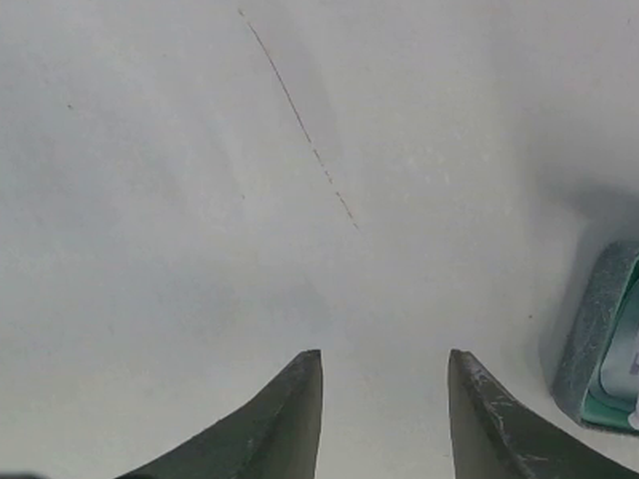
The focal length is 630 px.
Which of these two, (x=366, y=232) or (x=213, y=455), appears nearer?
(x=213, y=455)

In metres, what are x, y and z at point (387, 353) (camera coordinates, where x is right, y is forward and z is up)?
(0.021, 0.192, -0.036)

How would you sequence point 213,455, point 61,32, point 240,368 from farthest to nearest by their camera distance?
1. point 240,368
2. point 61,32
3. point 213,455

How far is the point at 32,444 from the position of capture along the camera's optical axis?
17.0 centimetres

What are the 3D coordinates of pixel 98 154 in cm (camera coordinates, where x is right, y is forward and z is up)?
(-5.5, 16.3, 2.1)

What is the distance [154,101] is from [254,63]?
2.8 cm

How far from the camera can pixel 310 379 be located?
0.408 feet

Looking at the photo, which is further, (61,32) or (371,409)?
(371,409)

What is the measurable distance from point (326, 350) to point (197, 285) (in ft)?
0.141

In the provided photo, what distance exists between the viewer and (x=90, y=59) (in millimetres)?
159

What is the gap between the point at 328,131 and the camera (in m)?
0.176

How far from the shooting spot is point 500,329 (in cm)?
20.1

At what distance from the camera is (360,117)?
0.583ft

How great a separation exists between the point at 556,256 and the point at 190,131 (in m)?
0.122

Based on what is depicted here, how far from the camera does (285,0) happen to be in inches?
6.59

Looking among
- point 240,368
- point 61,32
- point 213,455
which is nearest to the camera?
point 213,455

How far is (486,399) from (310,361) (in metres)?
0.044

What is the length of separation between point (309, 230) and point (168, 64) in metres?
0.056

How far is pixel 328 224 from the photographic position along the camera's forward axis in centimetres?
18.1

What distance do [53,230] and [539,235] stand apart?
143 millimetres

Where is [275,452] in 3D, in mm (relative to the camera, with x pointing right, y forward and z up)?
(-6, 88, -30)

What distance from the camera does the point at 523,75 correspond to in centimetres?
18.8
